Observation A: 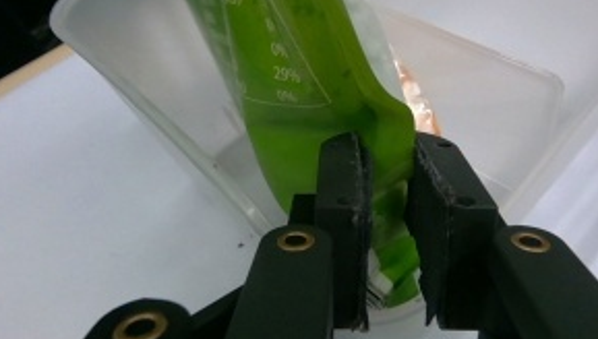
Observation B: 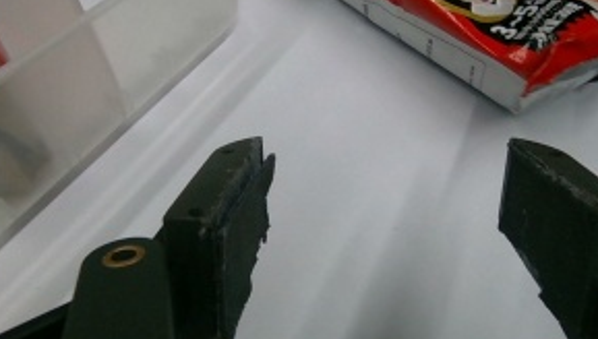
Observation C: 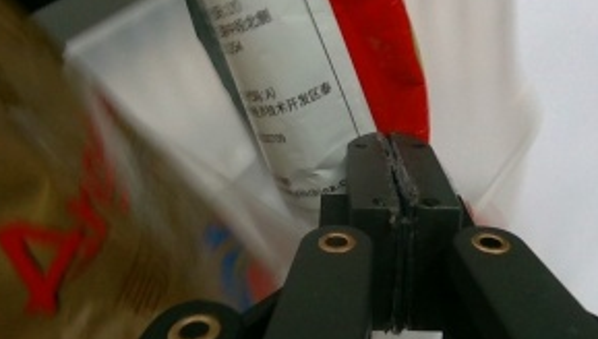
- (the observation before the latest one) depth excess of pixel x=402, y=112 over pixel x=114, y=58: 30 millimetres
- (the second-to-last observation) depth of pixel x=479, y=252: 145 millimetres
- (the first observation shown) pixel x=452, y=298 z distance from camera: 78 millimetres
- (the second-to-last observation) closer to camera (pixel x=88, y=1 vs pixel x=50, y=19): pixel x=50, y=19
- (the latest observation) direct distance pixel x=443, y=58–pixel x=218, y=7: 185 millimetres
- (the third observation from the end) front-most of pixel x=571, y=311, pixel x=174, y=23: pixel x=571, y=311
